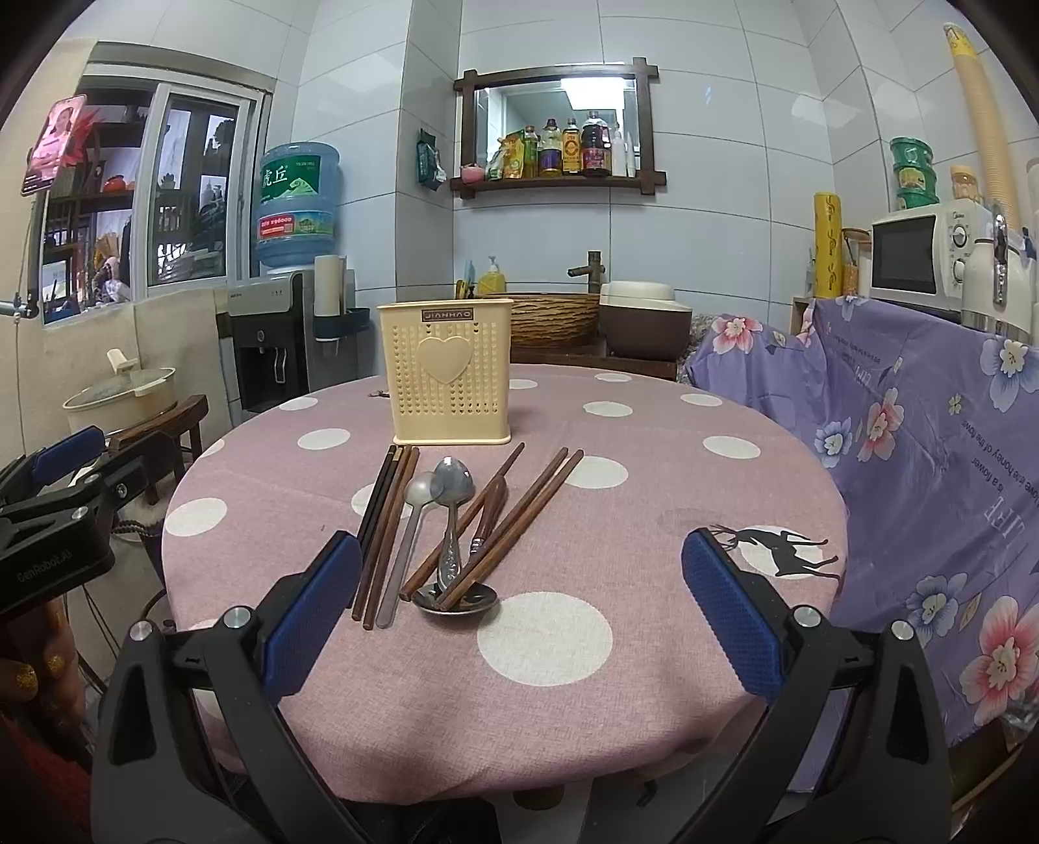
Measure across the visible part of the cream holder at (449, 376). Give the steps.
True span ≈ 13.3 cm
Opposite edges: (386, 373), (508, 371)
Span in the image = √((508 - 386)² + (373 - 371)²) = 122 px
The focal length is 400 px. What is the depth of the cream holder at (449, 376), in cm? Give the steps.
Depth = focal length · true span / span in the image = 400 · 13.3 / 122 = 43.6 cm
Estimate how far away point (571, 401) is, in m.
0.601
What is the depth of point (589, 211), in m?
1.276
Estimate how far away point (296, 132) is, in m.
1.028
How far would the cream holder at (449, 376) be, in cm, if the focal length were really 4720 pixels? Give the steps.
Depth = focal length · true span / span in the image = 4720 · 13.3 / 122 = 514.6 cm
